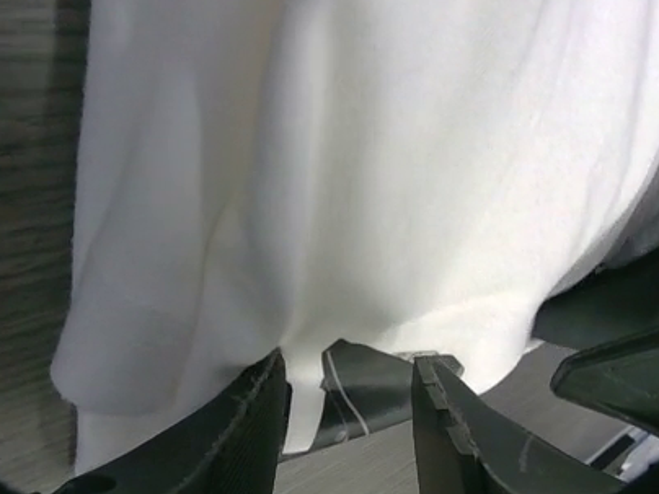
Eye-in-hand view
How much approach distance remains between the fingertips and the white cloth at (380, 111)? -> 0.024 m
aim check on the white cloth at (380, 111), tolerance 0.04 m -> Nope
